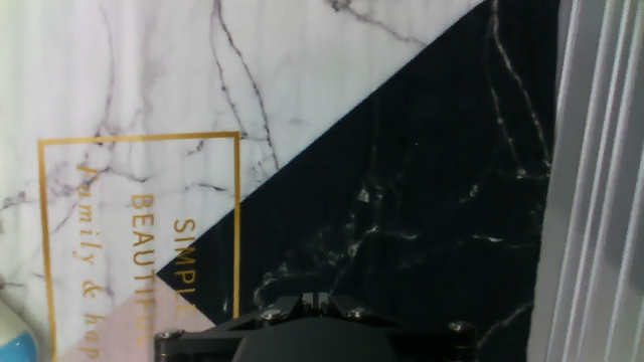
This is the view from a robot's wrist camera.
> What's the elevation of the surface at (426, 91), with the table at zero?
about 0.00 m
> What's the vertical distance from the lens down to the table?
about 0.44 m
